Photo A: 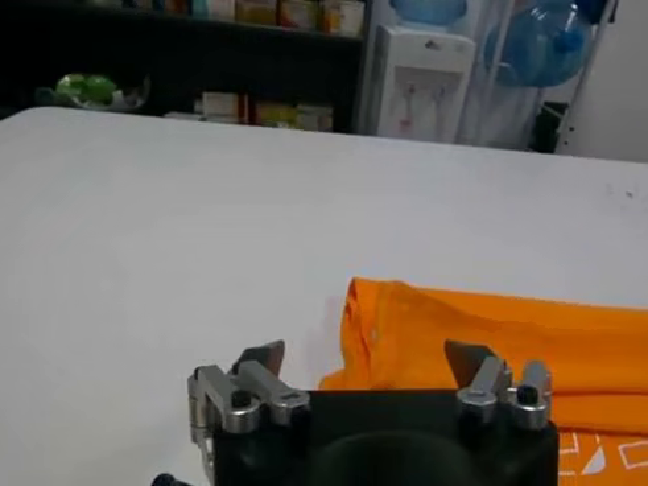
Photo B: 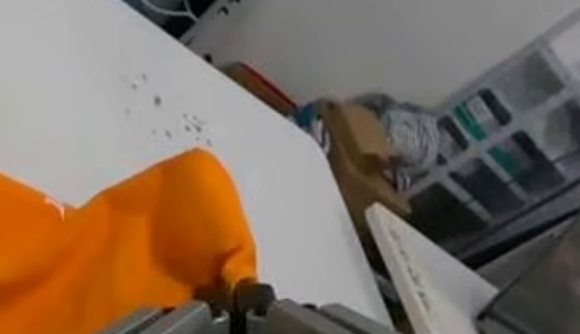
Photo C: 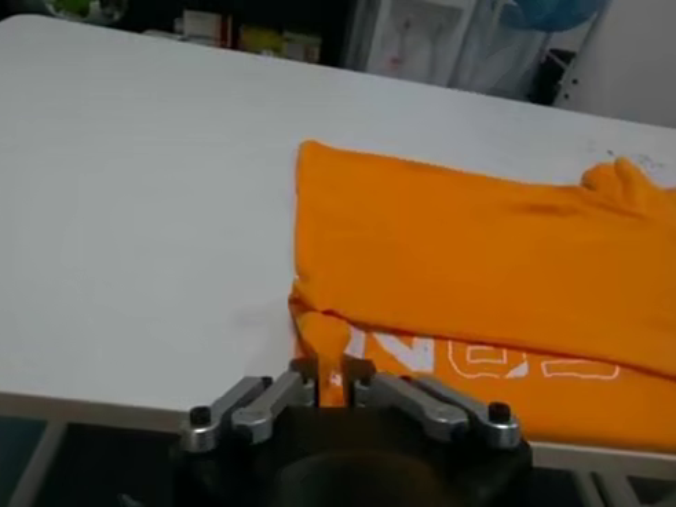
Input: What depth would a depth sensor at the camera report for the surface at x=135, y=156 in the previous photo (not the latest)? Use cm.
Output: 45.4 cm
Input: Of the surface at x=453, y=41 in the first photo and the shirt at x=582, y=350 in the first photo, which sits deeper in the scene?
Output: the surface at x=453, y=41 in the first photo
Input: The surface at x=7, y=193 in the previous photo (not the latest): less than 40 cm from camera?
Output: yes
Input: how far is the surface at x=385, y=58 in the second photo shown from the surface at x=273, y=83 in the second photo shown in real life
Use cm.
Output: 48.2 cm
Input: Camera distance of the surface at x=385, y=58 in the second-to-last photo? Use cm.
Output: 242.3 cm
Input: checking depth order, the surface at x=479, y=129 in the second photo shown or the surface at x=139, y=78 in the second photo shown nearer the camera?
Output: the surface at x=139, y=78 in the second photo shown
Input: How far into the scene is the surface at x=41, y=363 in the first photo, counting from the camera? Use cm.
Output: 26.9 cm
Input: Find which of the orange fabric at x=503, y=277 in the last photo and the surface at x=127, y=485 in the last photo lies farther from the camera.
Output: the surface at x=127, y=485 in the last photo
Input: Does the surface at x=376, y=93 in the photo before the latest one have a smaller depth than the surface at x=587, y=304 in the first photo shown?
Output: no
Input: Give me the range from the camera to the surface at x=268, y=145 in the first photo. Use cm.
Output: 61.2 cm
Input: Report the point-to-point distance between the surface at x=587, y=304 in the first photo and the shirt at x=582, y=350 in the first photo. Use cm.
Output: 7.7 cm
